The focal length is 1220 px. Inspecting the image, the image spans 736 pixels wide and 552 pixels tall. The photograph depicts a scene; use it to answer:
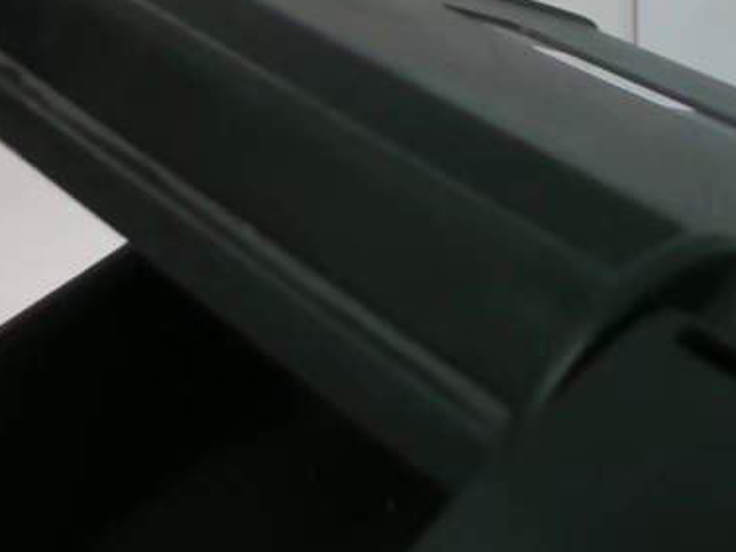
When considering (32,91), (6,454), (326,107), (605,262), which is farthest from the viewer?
(6,454)

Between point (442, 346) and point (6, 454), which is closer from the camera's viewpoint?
point (442, 346)

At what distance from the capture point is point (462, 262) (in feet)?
0.337

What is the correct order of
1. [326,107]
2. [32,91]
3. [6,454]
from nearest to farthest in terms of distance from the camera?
[326,107] < [32,91] < [6,454]

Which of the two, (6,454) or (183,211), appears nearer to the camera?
(183,211)

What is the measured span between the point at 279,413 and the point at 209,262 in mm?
266

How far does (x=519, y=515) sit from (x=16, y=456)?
0.916 ft

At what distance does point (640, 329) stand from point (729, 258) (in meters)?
0.013

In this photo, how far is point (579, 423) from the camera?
77mm

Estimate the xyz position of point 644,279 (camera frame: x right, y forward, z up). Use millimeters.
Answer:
(20, 88, 0)

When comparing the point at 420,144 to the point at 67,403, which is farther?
the point at 67,403

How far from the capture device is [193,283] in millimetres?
117

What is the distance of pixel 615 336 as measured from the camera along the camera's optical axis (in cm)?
8.4

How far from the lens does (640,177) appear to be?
0.106 meters

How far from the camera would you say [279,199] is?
0.384 ft

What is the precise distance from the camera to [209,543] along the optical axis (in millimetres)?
353

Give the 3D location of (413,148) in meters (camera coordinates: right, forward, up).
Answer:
(0.004, 0.110, 0.012)

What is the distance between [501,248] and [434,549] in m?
0.034

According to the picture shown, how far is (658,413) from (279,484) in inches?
11.64

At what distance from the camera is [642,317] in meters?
0.085

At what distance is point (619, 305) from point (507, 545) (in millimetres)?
22

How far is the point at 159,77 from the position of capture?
0.427 feet

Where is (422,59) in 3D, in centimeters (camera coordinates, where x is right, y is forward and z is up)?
(0.6, 13.0, 2.3)
